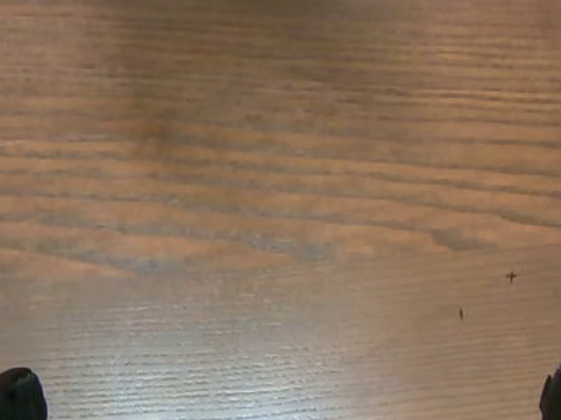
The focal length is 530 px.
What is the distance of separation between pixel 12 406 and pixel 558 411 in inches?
3.60

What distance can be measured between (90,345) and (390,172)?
7.24 inches

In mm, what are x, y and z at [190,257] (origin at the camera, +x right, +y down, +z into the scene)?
(-47, 25, 280)

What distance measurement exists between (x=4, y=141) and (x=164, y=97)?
3.25 inches

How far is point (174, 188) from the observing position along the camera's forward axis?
0.922ft

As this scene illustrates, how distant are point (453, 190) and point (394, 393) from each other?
4.70 inches

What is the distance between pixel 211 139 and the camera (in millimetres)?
285

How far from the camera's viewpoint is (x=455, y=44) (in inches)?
12.19

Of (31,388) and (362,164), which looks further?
(362,164)

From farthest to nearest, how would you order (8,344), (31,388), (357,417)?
(357,417)
(8,344)
(31,388)

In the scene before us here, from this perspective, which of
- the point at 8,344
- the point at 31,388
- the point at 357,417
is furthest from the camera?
the point at 357,417

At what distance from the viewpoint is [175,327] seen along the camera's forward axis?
10.92 inches

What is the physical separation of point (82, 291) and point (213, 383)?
0.082m

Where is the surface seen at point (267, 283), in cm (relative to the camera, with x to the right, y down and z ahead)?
(-0.7, 3.9, 28.6)

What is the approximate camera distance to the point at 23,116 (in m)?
0.272

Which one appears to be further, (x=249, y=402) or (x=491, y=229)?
(x=491, y=229)

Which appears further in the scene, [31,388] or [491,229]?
[491,229]

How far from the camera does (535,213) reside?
0.312 metres

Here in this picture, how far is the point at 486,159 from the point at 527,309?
9.2 cm

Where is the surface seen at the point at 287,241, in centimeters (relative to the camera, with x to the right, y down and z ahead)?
(0.4, 1.7, 28.9)

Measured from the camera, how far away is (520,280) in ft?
1.011

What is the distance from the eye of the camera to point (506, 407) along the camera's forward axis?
0.303 m

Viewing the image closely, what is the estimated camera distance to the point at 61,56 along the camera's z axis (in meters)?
0.276
